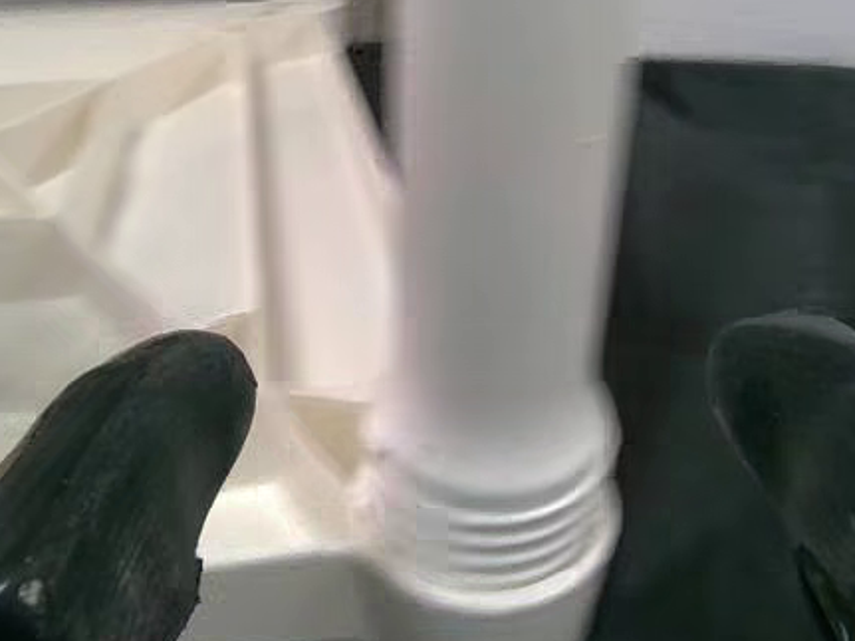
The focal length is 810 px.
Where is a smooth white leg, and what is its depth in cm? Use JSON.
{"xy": [492, 433], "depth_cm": 14.8}
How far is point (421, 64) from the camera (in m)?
0.12
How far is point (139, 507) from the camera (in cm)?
6.8
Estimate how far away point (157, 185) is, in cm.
32.8
